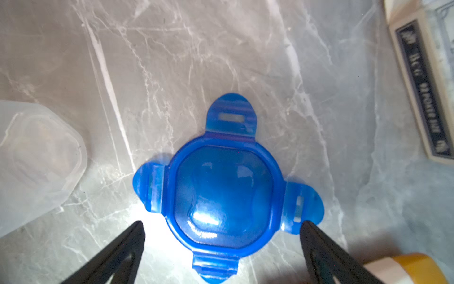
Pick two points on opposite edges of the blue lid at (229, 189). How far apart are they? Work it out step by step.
True size ≈ 8.9 cm
Edges: (172, 233), (273, 157)
Size in the image = √((273 - 172)² + (233 - 157)²) = 126 px
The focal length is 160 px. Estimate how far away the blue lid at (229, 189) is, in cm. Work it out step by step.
Distance = focal length · true size / size in the image = 160 · 8.9 / 126 = 11.3 cm
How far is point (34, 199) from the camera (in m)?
0.124
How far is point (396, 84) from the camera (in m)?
0.105
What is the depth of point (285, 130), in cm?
11.1
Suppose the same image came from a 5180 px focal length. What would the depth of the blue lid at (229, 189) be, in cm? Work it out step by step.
Distance = focal length · true size / size in the image = 5180 · 8.9 / 126 = 365.9 cm
